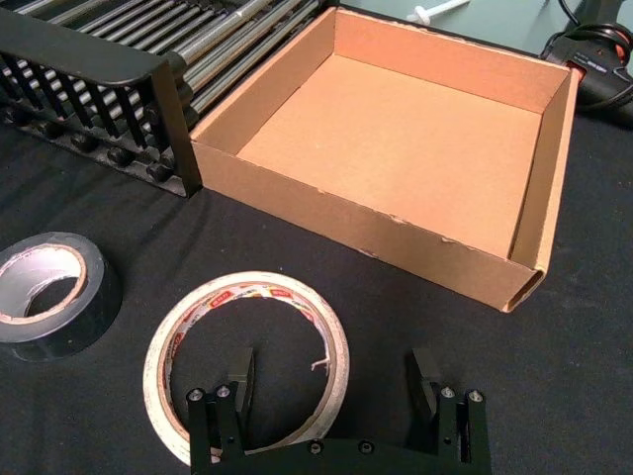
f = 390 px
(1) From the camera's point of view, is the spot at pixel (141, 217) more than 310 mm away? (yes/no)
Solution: No.
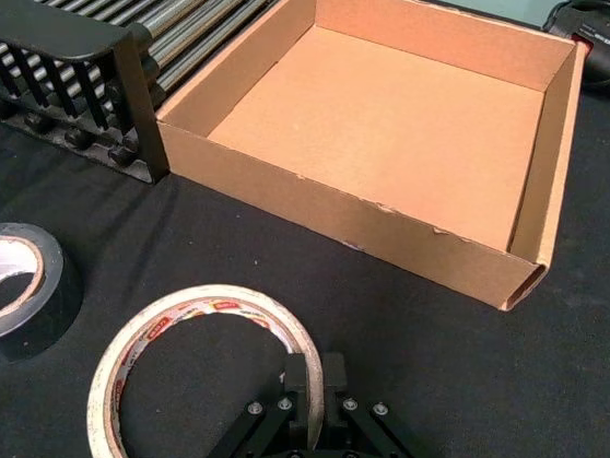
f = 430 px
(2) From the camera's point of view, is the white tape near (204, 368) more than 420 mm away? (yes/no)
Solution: No.
